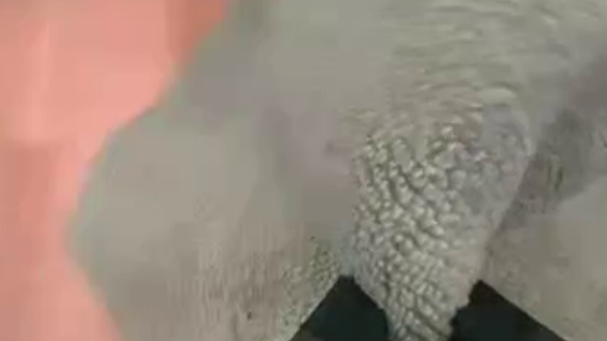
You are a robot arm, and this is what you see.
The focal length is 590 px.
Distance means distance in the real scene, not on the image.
Input: How far is it from pixel (x=403, y=302) over to pixel (x=447, y=208)? Reply in plain English.
Output: Between pixel (x=403, y=302) and pixel (x=447, y=208), the distance is 0.5 inches.
Input: From the camera's point of view, is pixel (x=403, y=302) more than 1 inch away?
Output: Yes.
Input: Find the real distance, not the image one, between pixel (x=49, y=46) and pixel (x=443, y=193). Reply in plain English.
Output: Straight-line distance, pixel (x=49, y=46) to pixel (x=443, y=193): 13.2 inches.
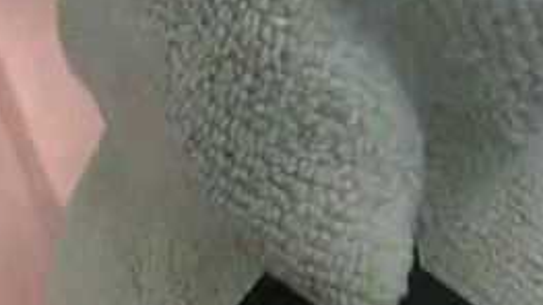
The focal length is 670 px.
Input: How far is it from pixel (x=71, y=87) over to pixel (x=349, y=258)? Reply in plain English.
Output: Between pixel (x=71, y=87) and pixel (x=349, y=258), the distance is 6.9 inches.
Input: From the camera's point of view, is pixel (x=349, y=258) more than 6 inches away?
Output: No.
Input: Find the real distance, not the image one, between pixel (x=440, y=240) and pixel (x=207, y=23). Reply in plain English.
Output: Straight-line distance, pixel (x=440, y=240) to pixel (x=207, y=23): 1.8 inches.
